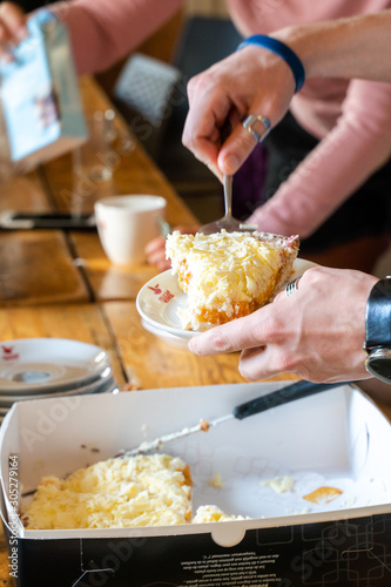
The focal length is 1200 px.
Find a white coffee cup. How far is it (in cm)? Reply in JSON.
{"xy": [128, 225], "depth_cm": 158.7}
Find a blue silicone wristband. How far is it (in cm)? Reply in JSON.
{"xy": [282, 53], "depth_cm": 117.6}
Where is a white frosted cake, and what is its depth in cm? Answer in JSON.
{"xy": [228, 272], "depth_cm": 99.1}
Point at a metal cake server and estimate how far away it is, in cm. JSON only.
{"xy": [238, 412], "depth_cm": 111.9}
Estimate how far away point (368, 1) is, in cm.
151.5
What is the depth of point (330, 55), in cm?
121.5
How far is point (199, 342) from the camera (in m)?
0.954
